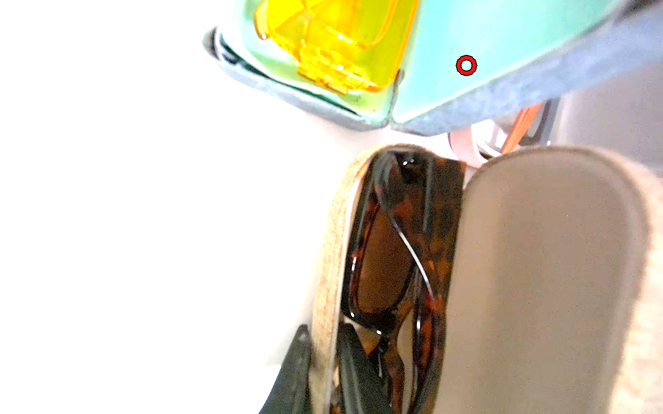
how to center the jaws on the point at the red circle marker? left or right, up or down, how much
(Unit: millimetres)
33 millimeters right; 91 millimeters up
